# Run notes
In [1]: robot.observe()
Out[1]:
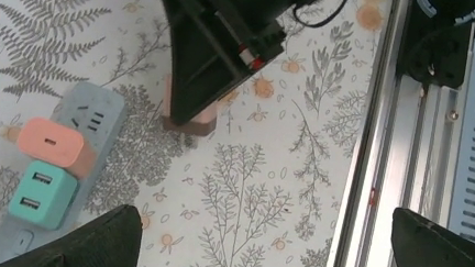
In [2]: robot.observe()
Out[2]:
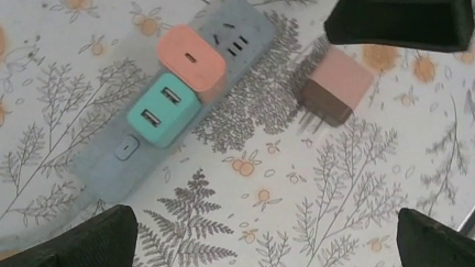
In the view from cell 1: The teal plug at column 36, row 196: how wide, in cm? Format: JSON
{"value_cm": 4.1}
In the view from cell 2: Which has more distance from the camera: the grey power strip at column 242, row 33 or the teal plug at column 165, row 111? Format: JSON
{"value": "grey power strip"}
